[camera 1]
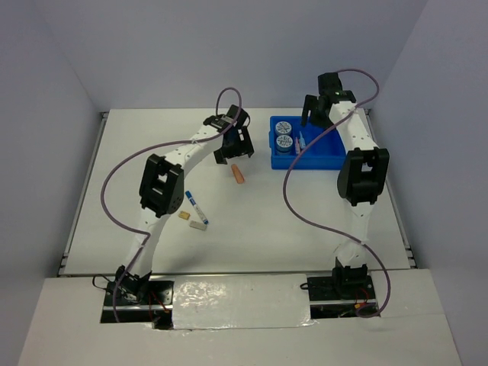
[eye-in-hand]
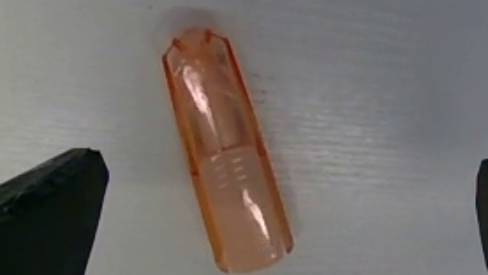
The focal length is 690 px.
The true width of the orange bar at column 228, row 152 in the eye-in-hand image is 24 millimetres.
